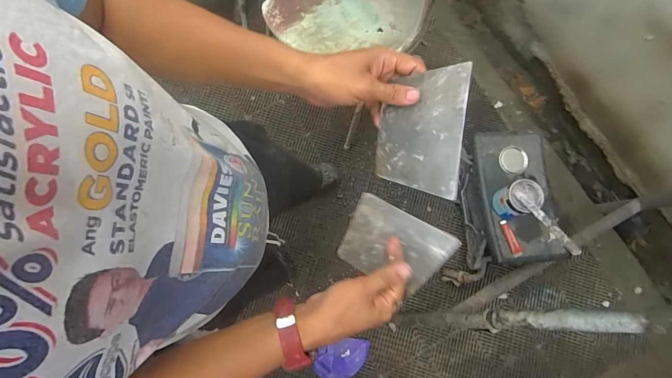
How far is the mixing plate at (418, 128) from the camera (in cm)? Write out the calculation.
Opposite edges: (468, 61), (452, 201)
Physical span ≈ 16.2 cm
Apparent span = √((468 − 452)² + (201 − 61)²) = 141 px
Focal length ≈ 350 px
Distance from the camera = focal length × physical span / apparent span = 350 × 16.2 / 141 = 40.2 cm
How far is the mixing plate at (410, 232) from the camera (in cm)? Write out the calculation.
Opposite edges: (350, 219), (441, 266)
Physical span ≈ 13.8 cm
Apparent span = √((441 − 350)² + (266 − 219)²) = 102 px
Distance from the camera = focal length × physical span / apparent span = 350 × 13.8 / 102 = 47.4 cm
